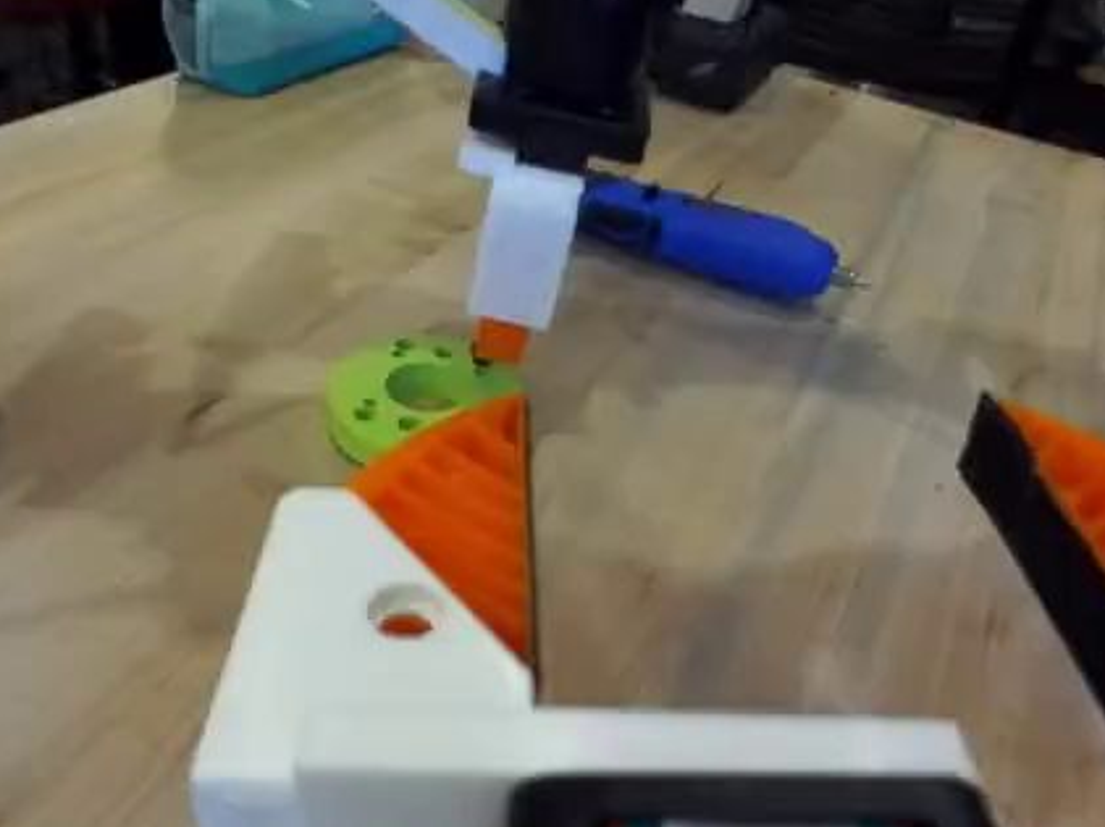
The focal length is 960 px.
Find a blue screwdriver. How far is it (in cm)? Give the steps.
Location: (730, 245)
Endpoints: (710, 280), (735, 205)
Span in the image = √((735 - 710)² + (280 - 205)²) = 79 px
Physical span ≈ 4.6 cm
Depth = focal length · physical span / span in the image = 960 · 4.6 / 79 = 55.9 cm
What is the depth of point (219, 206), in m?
0.581
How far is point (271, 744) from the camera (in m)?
0.092
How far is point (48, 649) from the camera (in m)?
0.317
